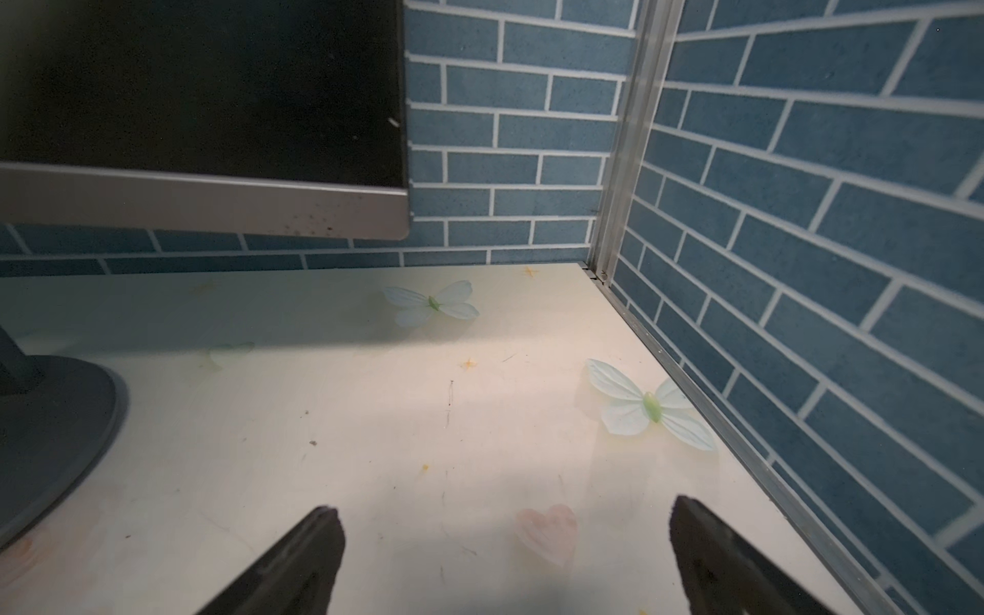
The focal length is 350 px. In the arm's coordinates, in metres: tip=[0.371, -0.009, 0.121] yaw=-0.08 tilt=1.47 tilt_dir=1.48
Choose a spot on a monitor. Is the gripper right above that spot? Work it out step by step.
Monitor: pixel (203, 84)
Spot straight below the gripper: below the image
Error right in the image ≈ -0.091 m
Error up in the image ≈ 0.064 m
Image right, in the arm's axes = (cos(yaw), sin(yaw)) = (cos(-0.08), sin(-0.08)) = (0.997, -0.080)
Image up, in the arm's axes = (-sin(yaw), cos(yaw)) = (0.080, 0.997)
Move = error right × image right + error up × image up = -0.091 × (0.997, -0.080) + 0.064 × (0.080, 0.997) = (-0.086, 0.071) m
Goal = tip + move = (0.371, -0.009) + (-0.086, 0.071) = (0.285, 0.062) m
Distance to move = √((-0.086)² + 0.071²) = 0.112 m
Lined up (within 0.02 m)? 0.112 ≥ 0.02, so no
